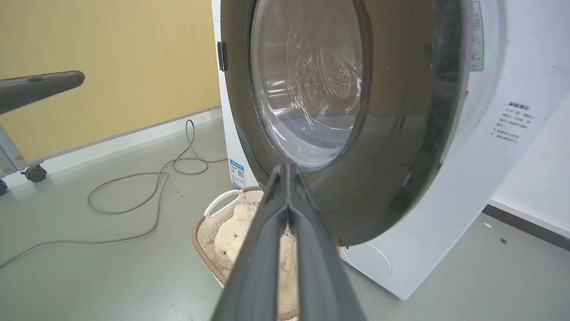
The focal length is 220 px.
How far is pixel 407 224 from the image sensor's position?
41.1 cm

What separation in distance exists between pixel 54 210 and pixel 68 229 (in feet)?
0.43

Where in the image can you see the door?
[400, 147]

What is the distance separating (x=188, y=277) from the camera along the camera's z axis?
553 millimetres

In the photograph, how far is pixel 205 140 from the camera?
3.686 feet

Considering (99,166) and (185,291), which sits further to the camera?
(99,166)

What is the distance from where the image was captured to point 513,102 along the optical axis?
246 millimetres

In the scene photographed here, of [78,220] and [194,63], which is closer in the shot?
[78,220]

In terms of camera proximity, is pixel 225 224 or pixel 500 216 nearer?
pixel 225 224

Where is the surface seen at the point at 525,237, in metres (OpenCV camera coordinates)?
(0.828, 0.266, 0.695)

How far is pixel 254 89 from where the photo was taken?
498 millimetres

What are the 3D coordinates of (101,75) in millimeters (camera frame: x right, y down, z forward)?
(-731, -340, 846)

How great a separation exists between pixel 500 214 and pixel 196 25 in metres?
1.48

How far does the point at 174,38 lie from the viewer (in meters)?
0.98

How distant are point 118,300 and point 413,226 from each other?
0.67 meters

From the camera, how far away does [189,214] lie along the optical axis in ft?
2.37

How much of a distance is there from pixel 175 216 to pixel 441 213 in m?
0.72

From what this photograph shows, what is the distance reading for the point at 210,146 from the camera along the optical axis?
3.546 ft
